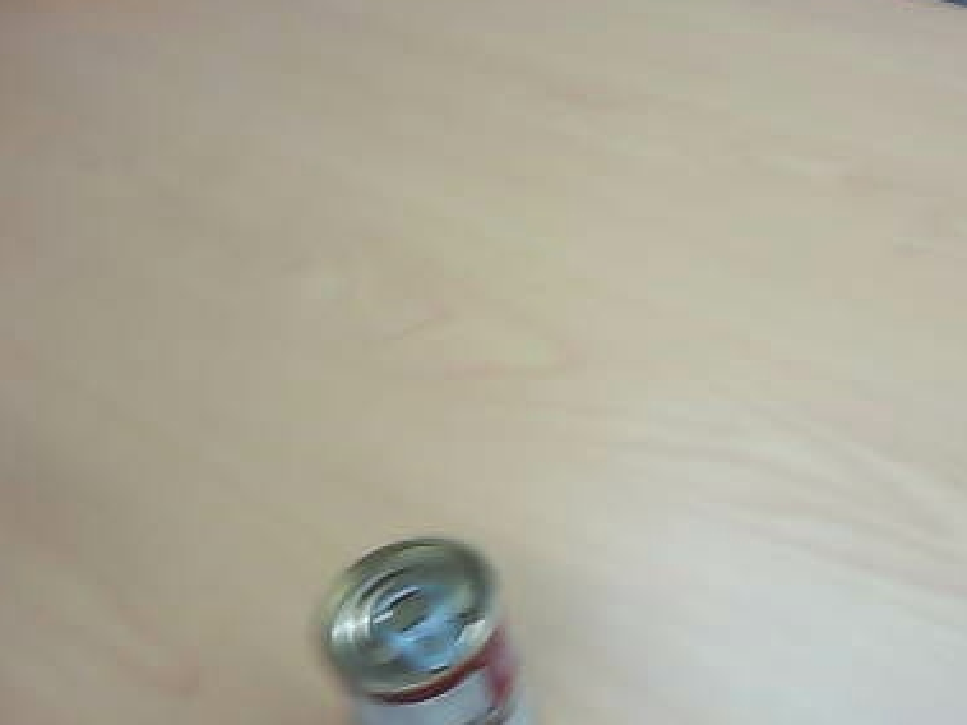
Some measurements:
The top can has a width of 2.1 inches.
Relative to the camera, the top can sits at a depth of 13.5 inches.
